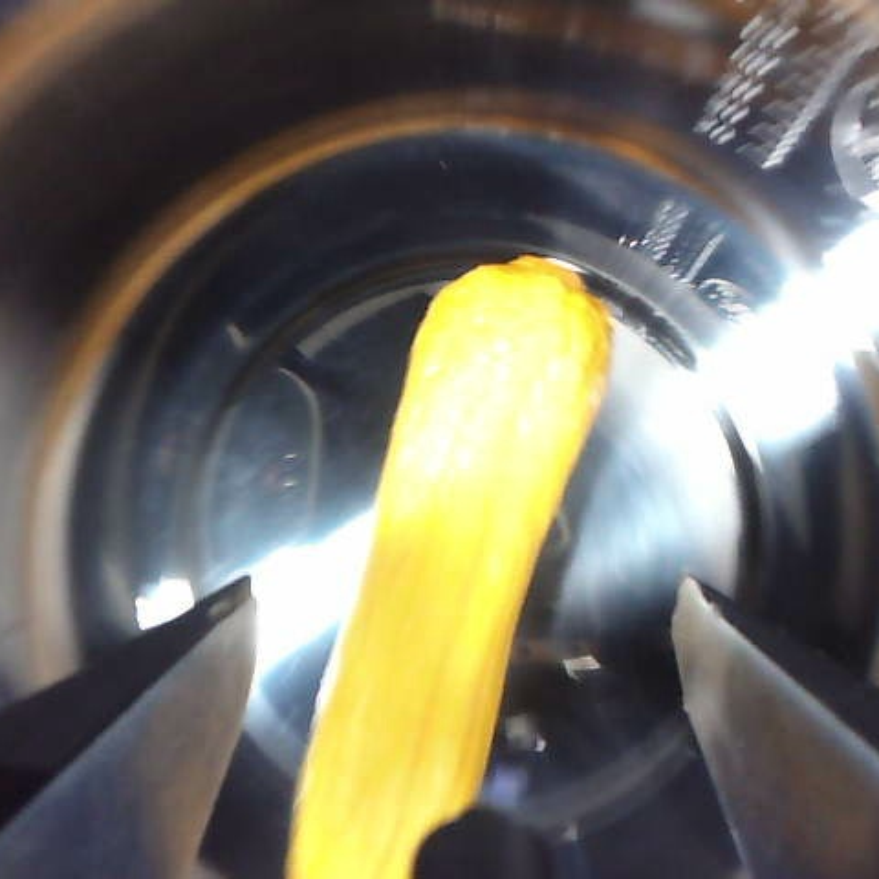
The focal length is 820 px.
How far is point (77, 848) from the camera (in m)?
0.080
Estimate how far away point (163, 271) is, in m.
0.164
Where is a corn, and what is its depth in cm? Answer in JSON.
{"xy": [510, 358], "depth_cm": 14.6}
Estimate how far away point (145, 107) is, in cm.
13.4
